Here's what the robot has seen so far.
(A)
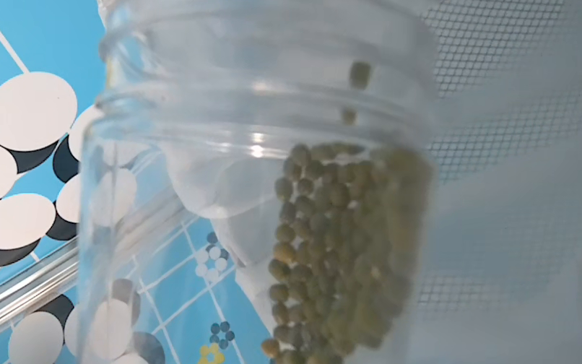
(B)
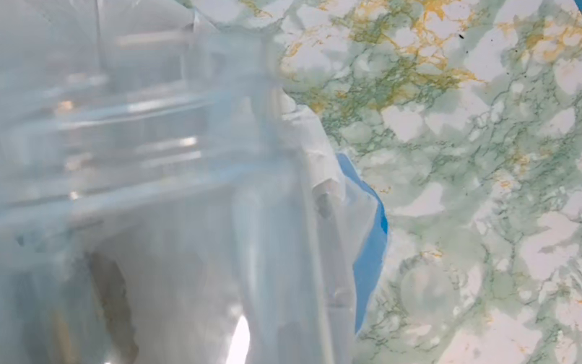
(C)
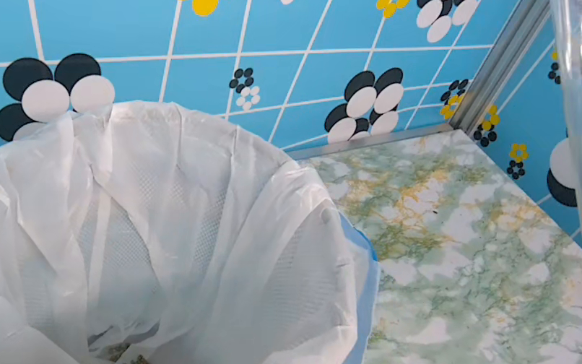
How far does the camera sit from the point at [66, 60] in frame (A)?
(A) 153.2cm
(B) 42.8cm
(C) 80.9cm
B
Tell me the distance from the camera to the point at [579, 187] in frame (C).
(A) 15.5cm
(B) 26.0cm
B
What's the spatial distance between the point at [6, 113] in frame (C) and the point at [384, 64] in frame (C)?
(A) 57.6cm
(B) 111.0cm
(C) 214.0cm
A
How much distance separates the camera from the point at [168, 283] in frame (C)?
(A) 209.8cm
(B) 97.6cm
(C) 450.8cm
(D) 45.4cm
D
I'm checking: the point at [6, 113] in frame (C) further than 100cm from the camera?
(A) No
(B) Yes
A
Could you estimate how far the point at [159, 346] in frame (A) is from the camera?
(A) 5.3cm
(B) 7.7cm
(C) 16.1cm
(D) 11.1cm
D
